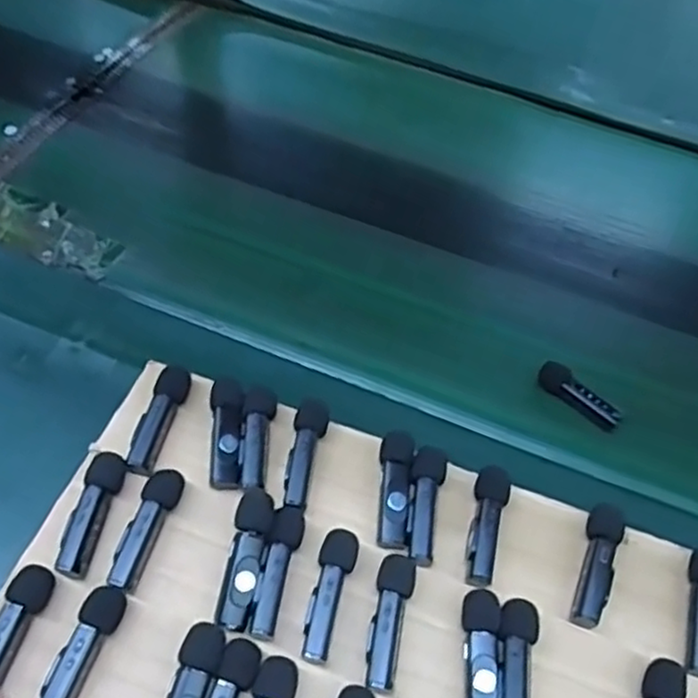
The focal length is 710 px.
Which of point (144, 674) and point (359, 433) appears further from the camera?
point (359, 433)

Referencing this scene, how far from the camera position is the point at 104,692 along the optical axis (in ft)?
1.091

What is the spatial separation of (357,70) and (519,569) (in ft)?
2.575

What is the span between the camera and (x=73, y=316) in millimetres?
514

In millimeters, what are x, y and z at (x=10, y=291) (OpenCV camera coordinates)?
(-245, -41, 524)

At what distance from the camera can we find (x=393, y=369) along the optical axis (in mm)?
525

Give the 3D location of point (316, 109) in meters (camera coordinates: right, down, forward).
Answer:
(-0.042, -0.317, 0.955)

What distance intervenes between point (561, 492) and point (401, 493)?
6.05 inches

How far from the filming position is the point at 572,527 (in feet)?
1.250

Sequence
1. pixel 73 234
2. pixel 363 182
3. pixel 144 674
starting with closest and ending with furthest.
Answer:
pixel 144 674, pixel 73 234, pixel 363 182

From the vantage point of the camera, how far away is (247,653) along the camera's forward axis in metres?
0.333

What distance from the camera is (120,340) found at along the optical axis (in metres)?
0.502

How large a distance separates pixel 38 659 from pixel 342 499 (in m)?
0.168

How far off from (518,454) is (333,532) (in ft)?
0.579

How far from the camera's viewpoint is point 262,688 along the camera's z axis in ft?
1.065

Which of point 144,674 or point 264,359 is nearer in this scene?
point 144,674

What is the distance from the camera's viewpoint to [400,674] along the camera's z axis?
1.105 ft

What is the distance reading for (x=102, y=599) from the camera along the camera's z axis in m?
0.344

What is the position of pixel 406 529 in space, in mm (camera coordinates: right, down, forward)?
(30, 96, 371)

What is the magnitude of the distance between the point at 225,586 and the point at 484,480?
14.8 centimetres

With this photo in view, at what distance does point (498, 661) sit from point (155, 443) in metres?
0.215

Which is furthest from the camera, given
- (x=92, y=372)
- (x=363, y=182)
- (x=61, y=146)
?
(x=363, y=182)

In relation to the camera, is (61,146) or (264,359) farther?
(61,146)
